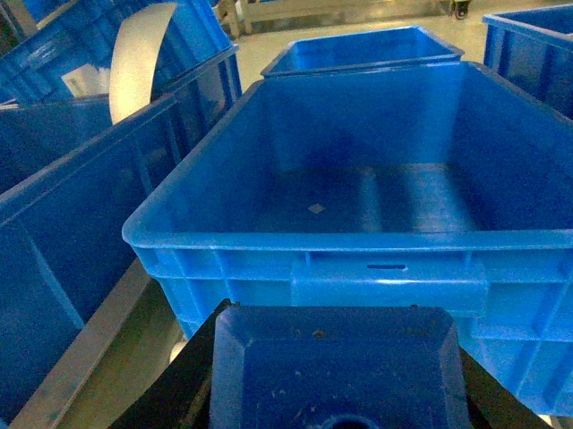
**Question:** How far away does the bin at (314,208) sit from the point where this was shot?
**Answer:** 52.5 centimeters.

**Question:** Estimate the camera's range to the surface at (370,342).
**Answer:** 6.2 centimeters.

**Question:** Say the depth of the surface at (33,182).
**Answer:** 30.6 centimeters.

**Question:** What's the depth to the surface at (178,130)?
**Answer:** 59.5 centimeters.

